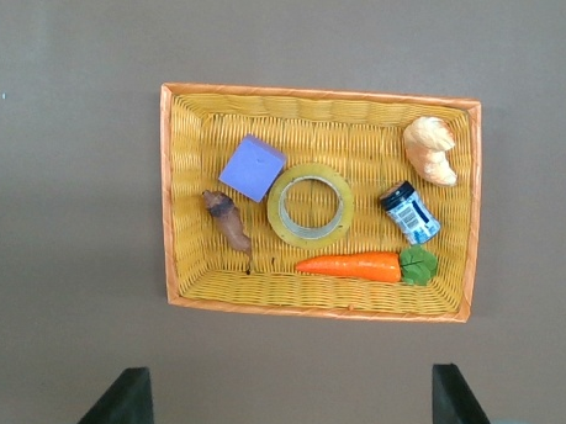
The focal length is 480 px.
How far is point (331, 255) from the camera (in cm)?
66.2
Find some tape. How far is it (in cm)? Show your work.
Pixel: (303, 237)
Opposite edges: (268, 206), (353, 206)
Span in the image = 353 - 268 = 85 px
Physical span ≈ 11.0 cm
Distance = focal length × physical span / span in the image = 480 × 11.0 / 85 = 62.1 cm
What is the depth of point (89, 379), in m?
0.696
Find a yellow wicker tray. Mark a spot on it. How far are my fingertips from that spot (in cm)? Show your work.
Where the fingertips would meet: at (293, 372), depth ≈ 16.4 cm
Yellow wicker tray: at (342, 130), depth ≈ 64.5 cm
Forward = object depth - fingertip depth = 64.5 - 16.4 = 48.1 cm
Right of the fingertips ≈ 3.5 cm
Down from the fingertips ≈ -15.3 cm
Distance = √(forward² + right² + down²) = √(48.1² + 3.5² + (-15.3)²) = 50.6 cm
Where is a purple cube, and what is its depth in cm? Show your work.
Pixel: (254, 165)
Opposite edges: (239, 191), (268, 145)
Span in the image = √((268 - 239)² + (191 - 145)²) = 54 px
Physical span ≈ 6.8 cm
Distance = focal length × physical span / span in the image = 480 × 6.8 / 54 = 60.4 cm
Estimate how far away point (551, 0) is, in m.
0.622
